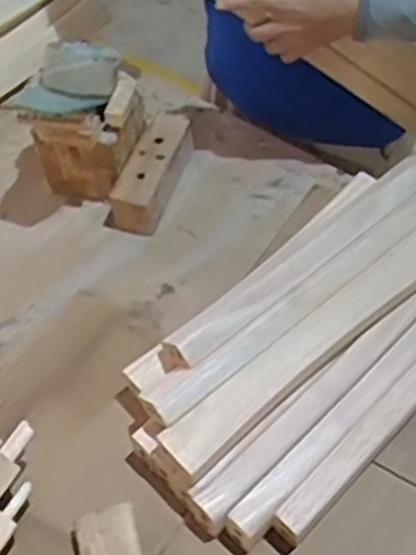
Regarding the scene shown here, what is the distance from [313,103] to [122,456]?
0.468m

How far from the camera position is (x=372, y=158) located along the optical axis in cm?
95.9

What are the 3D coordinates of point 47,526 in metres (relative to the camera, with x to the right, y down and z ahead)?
(-0.148, 0.229, 0.703)

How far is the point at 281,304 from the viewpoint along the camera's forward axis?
740 millimetres

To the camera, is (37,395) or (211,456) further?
(37,395)

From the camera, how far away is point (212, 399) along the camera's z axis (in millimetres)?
692

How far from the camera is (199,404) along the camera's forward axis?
685 mm

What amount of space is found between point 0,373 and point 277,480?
0.314 metres

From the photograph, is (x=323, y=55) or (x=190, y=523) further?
(x=323, y=55)

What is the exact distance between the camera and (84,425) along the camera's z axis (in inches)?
29.73

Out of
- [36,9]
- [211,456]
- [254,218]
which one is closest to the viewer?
[211,456]

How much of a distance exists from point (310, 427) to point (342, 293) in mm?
138

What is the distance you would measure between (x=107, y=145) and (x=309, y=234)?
0.244 meters

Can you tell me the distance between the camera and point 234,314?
720 mm

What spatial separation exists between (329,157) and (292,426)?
0.409 metres

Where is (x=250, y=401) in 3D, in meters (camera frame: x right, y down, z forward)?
(0.040, 0.116, 0.708)

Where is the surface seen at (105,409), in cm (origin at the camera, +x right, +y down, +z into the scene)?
(-10.4, 13.3, 76.5)

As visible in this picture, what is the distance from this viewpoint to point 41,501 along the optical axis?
71.3 cm

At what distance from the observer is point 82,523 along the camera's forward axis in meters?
0.677

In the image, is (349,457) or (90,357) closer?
(349,457)

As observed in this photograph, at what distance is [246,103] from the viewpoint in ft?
3.288

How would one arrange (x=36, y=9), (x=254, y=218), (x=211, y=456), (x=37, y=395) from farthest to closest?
(x=36, y=9) > (x=254, y=218) > (x=37, y=395) > (x=211, y=456)

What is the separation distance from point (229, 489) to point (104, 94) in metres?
0.428
